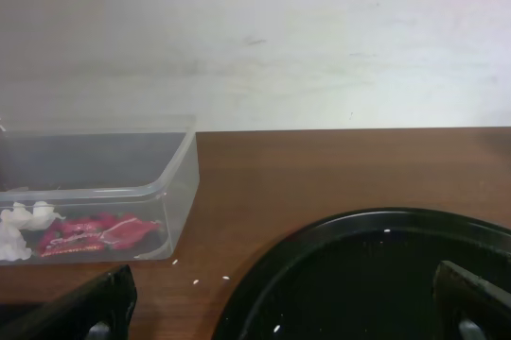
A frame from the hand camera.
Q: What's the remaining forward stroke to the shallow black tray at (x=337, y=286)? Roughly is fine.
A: 0.14 m
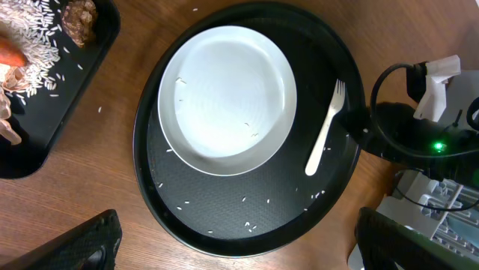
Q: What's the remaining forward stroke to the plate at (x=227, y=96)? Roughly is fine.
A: 0.24 m
